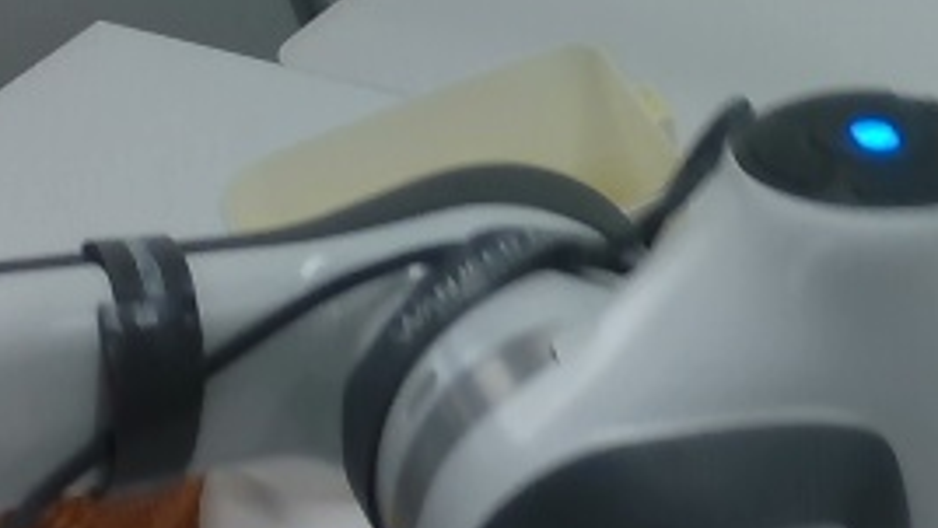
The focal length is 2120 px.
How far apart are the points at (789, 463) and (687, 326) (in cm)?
3.8
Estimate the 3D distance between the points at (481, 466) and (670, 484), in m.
0.044
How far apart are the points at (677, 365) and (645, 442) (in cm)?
1.9
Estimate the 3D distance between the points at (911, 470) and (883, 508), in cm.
1.3
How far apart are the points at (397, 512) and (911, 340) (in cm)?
13.1
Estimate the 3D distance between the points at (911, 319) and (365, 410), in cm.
14.6
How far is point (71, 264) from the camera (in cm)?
54.2
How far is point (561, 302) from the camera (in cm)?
52.3
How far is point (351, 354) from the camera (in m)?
0.555
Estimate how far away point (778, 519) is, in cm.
47.2
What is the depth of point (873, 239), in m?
0.477
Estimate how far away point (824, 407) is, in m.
0.485
